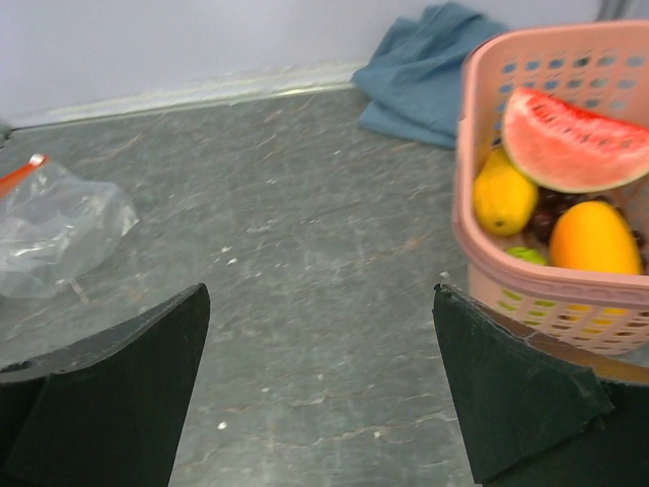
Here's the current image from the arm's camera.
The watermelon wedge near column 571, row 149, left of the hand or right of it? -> right
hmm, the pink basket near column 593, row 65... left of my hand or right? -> right
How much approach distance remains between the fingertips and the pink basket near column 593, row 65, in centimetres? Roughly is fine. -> 30 centimetres
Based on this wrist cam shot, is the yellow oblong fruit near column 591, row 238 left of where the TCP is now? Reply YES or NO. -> NO
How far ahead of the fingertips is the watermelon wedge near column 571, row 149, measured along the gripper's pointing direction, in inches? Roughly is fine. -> 9 inches
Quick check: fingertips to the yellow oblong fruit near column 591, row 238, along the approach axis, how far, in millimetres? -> 131 millimetres
